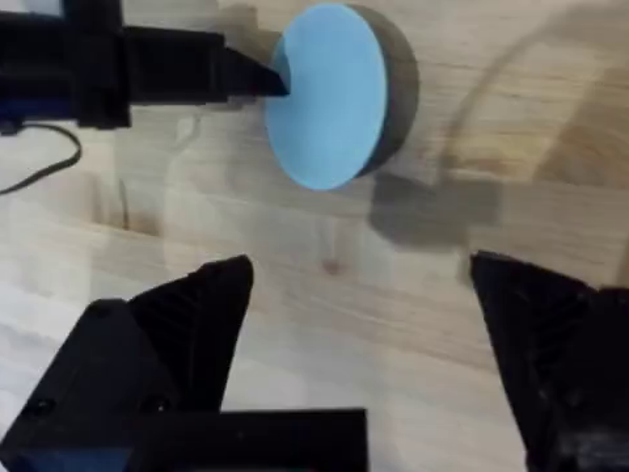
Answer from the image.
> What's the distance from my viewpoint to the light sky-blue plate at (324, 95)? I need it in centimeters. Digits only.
31.3
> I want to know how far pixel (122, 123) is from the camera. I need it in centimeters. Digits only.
27.4
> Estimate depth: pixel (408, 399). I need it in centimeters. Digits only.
35.6
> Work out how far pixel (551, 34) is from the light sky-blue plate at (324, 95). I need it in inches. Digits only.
5.5
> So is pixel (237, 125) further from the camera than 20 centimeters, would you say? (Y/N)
Y
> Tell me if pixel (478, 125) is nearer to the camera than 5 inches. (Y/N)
N
